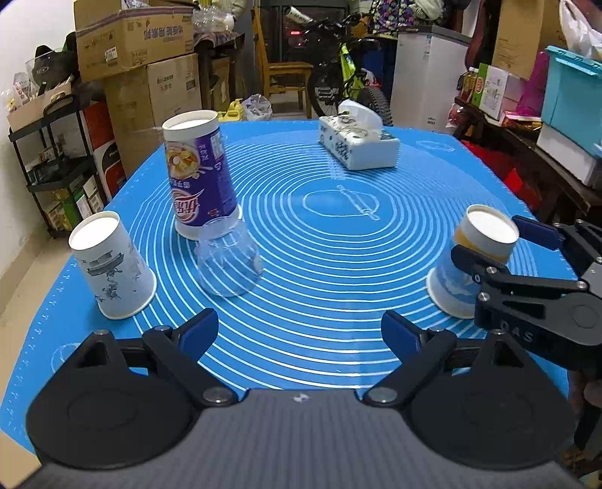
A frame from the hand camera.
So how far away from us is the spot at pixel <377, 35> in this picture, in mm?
About 1539 mm
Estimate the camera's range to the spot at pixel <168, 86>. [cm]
About 87 cm
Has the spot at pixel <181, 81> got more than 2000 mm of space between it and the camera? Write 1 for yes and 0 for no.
0
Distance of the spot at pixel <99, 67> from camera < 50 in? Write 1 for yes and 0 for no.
1
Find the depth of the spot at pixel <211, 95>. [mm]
About 1346 mm
